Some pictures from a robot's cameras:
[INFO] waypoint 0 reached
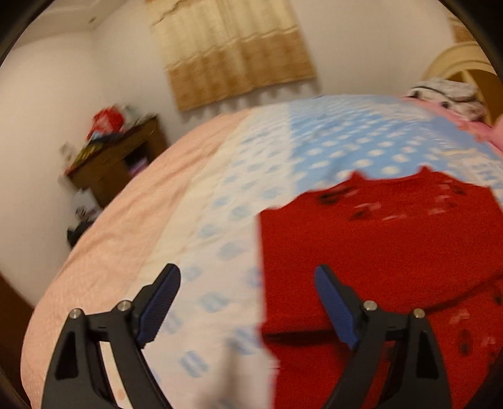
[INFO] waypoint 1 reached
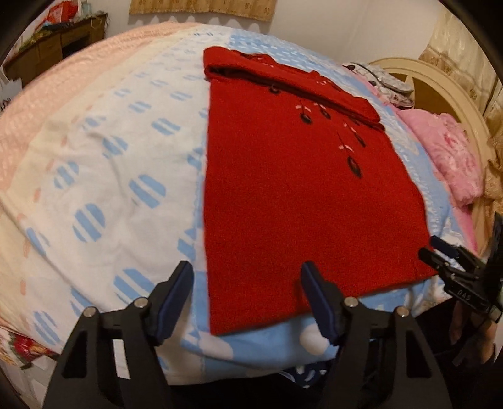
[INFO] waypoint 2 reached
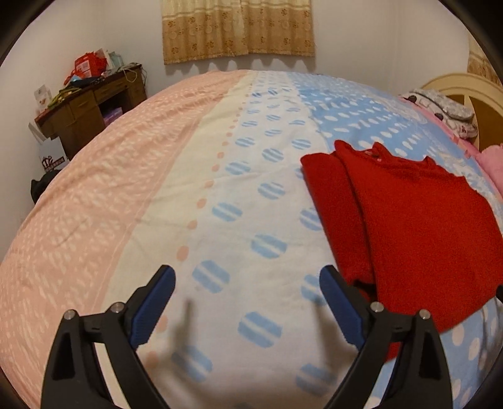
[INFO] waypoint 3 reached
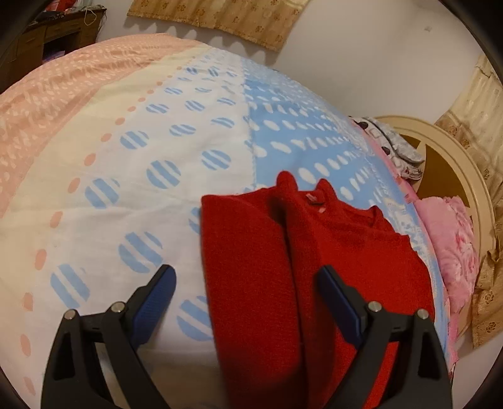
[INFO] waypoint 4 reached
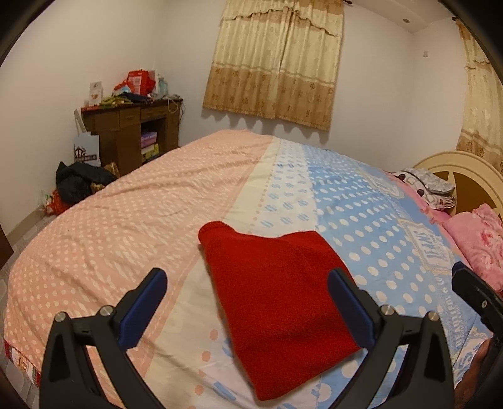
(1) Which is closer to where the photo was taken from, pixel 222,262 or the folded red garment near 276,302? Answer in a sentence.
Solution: Between the folded red garment near 276,302 and pixel 222,262, the nearer to the camera turns out to be the folded red garment near 276,302.
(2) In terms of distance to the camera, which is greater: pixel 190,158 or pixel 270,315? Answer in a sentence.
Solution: In terms of distance to the camera, between pixel 190,158 and pixel 270,315 the larger belongs to pixel 190,158.
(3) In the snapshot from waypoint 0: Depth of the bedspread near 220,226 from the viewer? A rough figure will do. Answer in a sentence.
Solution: The camera is separated from the bedspread near 220,226 by 284 millimetres.
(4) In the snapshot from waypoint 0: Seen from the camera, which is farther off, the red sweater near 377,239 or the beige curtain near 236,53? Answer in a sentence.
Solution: In terms of distance to the camera, between the red sweater near 377,239 and the beige curtain near 236,53 the larger belongs to the beige curtain.
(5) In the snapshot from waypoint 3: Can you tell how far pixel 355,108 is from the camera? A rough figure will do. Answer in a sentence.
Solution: Pixel 355,108 appears at a camera distance of 1560 millimetres.
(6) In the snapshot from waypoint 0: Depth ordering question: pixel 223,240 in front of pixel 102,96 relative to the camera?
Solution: Yes
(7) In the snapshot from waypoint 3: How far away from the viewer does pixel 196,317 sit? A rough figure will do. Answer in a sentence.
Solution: Along the camera's viewing axis, pixel 196,317 is 103 millimetres out.
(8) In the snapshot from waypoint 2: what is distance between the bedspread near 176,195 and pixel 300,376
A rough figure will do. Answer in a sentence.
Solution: From the bedspread near 176,195 to pixel 300,376 it is 212 millimetres.
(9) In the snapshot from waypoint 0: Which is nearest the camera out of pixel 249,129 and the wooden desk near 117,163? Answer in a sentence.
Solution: Looking at pixel 249,129 and the wooden desk near 117,163, what sits nearer the lens is pixel 249,129.
